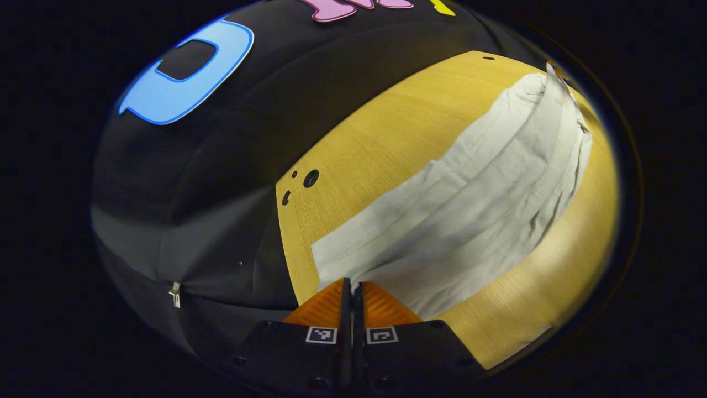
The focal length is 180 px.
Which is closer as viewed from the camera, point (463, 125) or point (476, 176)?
point (476, 176)

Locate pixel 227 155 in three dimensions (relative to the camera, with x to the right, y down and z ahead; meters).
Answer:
(-0.355, -0.148, 0.393)

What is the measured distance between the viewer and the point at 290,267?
349 mm

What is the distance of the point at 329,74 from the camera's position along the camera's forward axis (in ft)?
1.131

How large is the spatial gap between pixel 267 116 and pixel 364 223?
1.293 ft

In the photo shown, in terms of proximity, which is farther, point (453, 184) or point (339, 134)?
point (339, 134)

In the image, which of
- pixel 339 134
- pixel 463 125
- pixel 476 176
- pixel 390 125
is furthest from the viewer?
pixel 339 134

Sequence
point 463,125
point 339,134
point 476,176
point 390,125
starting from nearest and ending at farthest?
point 476,176
point 463,125
point 390,125
point 339,134

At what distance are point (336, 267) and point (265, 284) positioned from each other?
0.407 m

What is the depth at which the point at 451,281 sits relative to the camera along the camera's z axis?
0.138 m

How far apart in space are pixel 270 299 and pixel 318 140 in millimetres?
631

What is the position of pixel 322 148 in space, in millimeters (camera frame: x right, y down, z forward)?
(-94, -181, 506)

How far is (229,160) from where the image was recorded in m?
0.407

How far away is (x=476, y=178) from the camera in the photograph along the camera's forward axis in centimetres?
18.4

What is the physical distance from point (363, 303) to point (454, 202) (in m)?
0.160

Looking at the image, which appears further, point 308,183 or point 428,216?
point 308,183

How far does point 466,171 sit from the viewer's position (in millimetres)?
215

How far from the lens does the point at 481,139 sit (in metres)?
0.215

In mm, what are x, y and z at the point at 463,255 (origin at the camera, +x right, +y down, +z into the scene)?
(109, 60, 143)

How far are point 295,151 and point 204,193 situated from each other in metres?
0.334

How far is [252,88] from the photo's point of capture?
0.936 feet

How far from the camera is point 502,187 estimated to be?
0.489 feet

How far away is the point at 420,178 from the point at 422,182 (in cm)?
1.0
